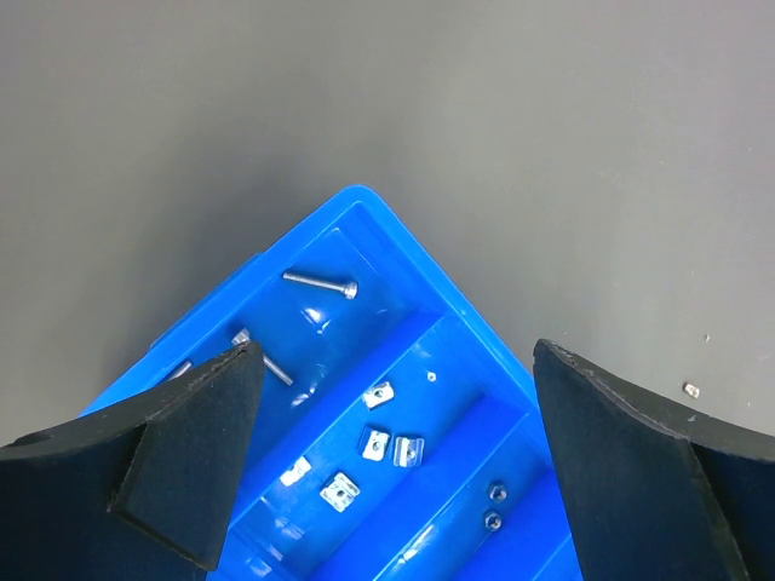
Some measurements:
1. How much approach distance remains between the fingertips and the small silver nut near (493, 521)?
13 mm
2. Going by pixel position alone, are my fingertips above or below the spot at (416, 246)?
below
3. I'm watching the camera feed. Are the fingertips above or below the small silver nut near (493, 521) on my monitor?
above
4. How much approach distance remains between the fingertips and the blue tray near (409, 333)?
87 mm
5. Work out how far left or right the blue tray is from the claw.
right 8 mm
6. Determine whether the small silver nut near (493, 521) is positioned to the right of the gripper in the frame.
yes
